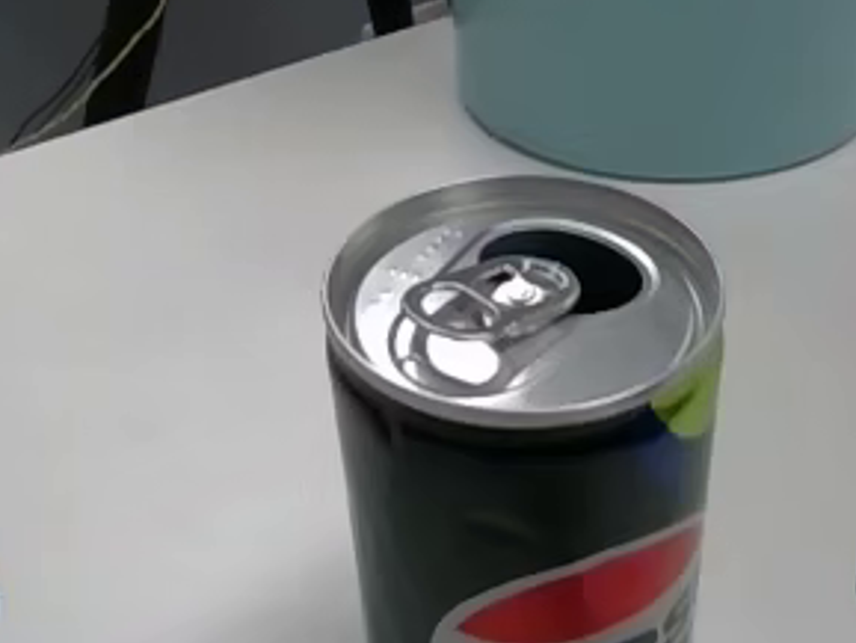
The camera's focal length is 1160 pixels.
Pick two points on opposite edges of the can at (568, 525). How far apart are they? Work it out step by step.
True span ≈ 4.7 cm
Edge pixels: (353, 525), (700, 525)
Span in pixels = 700 − 353 = 347 px
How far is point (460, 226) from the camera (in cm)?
16.7
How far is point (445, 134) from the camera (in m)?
0.397
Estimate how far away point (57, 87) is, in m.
2.366
